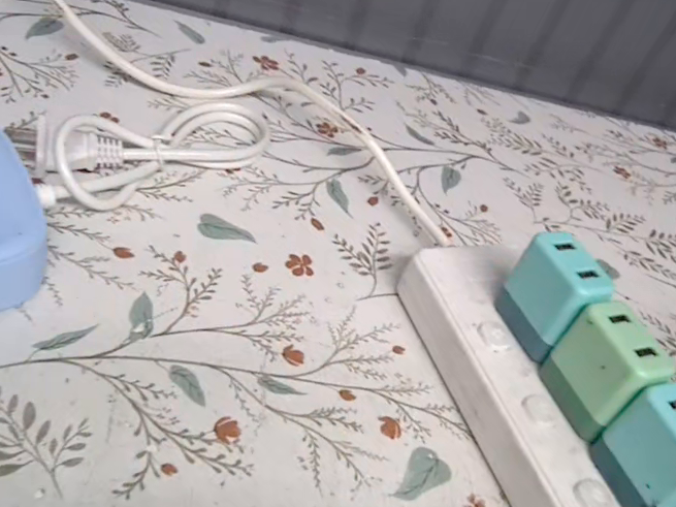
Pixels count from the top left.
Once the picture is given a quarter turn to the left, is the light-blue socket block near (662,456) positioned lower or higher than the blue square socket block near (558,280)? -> higher
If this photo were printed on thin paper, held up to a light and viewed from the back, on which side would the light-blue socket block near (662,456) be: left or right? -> left
